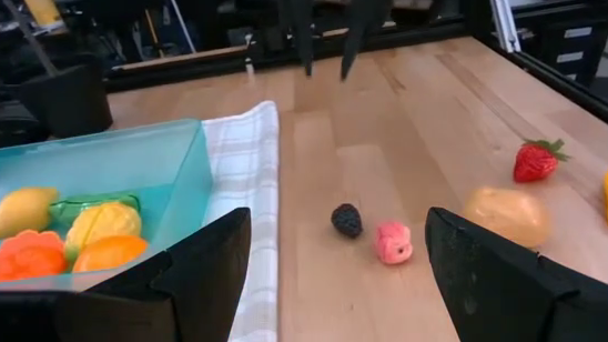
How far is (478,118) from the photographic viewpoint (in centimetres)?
40.8

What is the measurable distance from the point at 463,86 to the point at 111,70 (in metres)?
0.67

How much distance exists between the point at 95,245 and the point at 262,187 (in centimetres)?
14.8

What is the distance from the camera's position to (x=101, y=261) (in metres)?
0.24

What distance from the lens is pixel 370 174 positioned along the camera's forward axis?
0.35m

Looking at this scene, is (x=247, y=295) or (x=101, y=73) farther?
(x=101, y=73)

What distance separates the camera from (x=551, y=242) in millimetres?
255

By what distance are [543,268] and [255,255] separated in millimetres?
229

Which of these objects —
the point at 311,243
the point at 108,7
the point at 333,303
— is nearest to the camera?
the point at 333,303

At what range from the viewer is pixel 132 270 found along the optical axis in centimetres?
6.9

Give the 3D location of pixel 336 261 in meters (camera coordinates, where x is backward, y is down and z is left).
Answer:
(-0.272, 0.068, -0.025)

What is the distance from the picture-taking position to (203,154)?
0.34 meters

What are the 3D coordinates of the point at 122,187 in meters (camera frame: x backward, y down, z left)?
(-0.388, 0.017, 0.195)

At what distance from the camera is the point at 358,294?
0.806 ft

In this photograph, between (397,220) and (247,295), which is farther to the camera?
(397,220)

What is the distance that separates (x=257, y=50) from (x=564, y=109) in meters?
0.49

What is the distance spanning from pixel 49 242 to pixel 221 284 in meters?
0.27

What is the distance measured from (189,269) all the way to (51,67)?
565mm

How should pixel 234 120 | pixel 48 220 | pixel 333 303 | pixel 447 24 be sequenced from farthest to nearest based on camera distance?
pixel 447 24, pixel 234 120, pixel 48 220, pixel 333 303

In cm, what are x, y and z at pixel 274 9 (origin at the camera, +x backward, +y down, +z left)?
(-33.7, -15.3, 2.8)

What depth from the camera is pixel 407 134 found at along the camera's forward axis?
1.318 ft

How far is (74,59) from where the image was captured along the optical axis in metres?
0.54

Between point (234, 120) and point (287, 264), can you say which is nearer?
point (287, 264)
